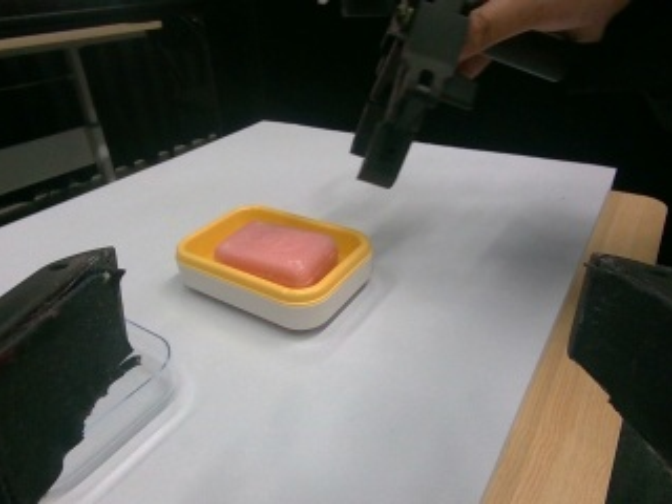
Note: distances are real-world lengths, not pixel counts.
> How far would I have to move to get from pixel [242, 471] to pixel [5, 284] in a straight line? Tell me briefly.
Somewhere around 28 centimetres.
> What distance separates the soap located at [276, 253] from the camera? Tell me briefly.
About 31 centimetres.
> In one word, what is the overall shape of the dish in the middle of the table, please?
Rectangular
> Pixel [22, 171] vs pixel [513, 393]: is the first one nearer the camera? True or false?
False
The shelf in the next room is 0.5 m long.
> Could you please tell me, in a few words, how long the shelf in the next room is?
0.5 m long
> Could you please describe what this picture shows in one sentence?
A pink bar of soap sits in a yellow and white dish on a white surface, with a clear container at the lower left, dark gripper jaws at the edges and a hand near another dark device above.
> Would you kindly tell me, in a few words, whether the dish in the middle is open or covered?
It is open.
